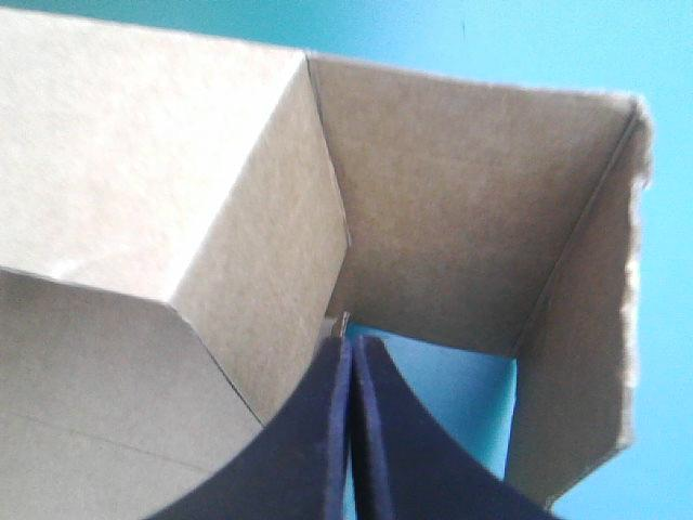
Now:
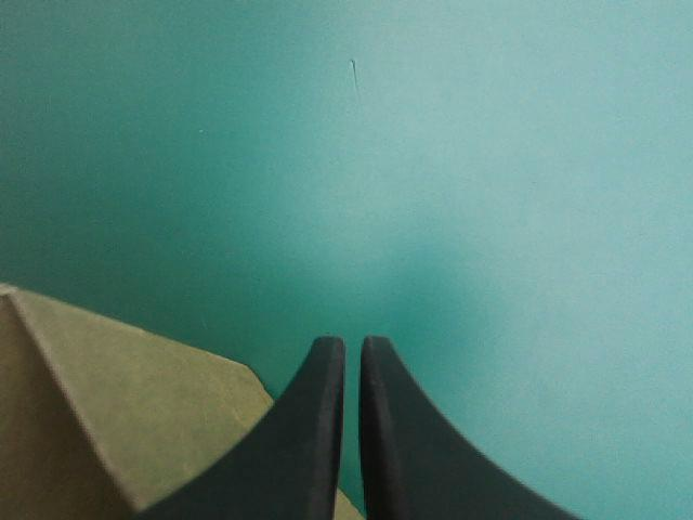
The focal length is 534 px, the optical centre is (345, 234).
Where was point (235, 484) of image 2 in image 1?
on the gripper
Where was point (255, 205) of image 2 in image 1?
hidden
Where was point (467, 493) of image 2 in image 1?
on the gripper
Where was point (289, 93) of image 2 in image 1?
[410, 54]
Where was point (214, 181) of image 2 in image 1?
hidden
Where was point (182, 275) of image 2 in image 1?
hidden
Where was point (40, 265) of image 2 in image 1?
hidden
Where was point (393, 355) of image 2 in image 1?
on the gripper
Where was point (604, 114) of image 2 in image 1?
[663, 81]
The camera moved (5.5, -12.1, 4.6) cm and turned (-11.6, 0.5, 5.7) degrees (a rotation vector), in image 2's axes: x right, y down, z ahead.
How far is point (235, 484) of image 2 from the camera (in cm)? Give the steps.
Same point in image 1: it moves with the camera, so can't triangulate
Depth by eye: about 6.6 cm
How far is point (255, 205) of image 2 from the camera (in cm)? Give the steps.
Same point in image 1: hidden, so can't triangulate
Depth by eye: about 28.8 cm
